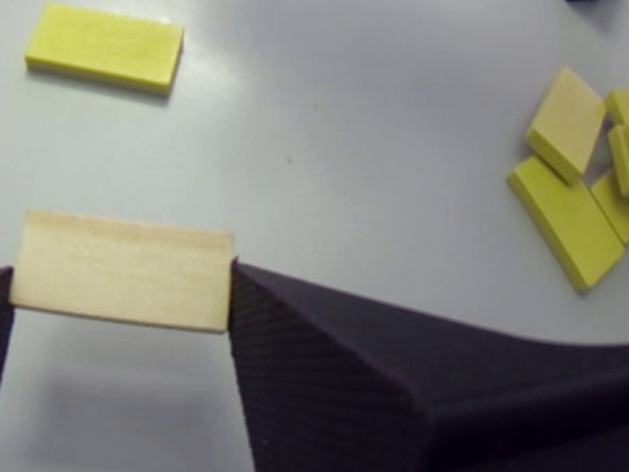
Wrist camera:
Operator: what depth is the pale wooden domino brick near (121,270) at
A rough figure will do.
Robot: Somewhere near 0.14 metres.
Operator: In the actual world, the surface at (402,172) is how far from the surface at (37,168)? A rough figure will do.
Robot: Around 0.10 metres.
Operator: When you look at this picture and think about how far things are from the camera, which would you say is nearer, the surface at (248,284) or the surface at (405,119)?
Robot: The surface at (248,284) is closest.
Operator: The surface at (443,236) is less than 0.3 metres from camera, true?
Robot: Yep
